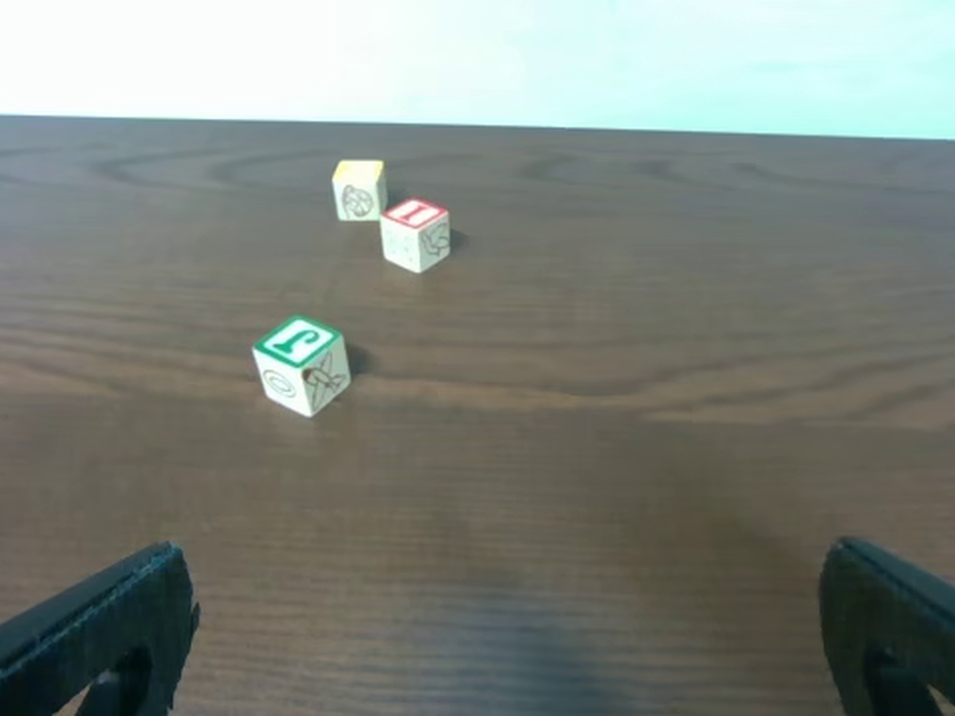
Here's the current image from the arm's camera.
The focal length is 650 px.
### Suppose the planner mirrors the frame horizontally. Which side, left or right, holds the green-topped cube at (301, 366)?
Right.

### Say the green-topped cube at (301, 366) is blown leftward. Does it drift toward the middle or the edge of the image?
The edge.

